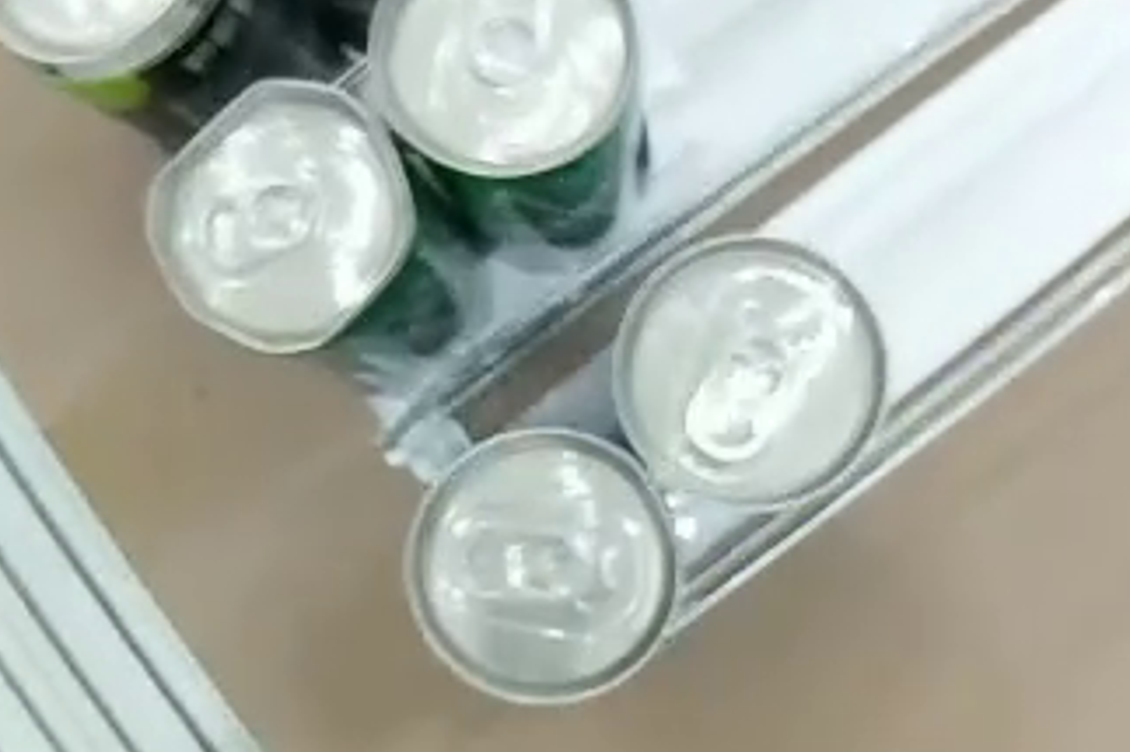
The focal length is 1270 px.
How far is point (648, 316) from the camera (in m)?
0.23
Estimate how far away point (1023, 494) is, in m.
0.37
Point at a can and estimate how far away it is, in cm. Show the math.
Pixel: (544, 561)
Opposite edges: (542, 431), (542, 701)
Apparent size = 701 - 431 = 270 px
Physical size ≈ 5.0 cm
Depth = focal length * physical size / apparent size = 1270 * 5.0 / 270 = 23.5 cm
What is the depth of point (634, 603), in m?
0.24
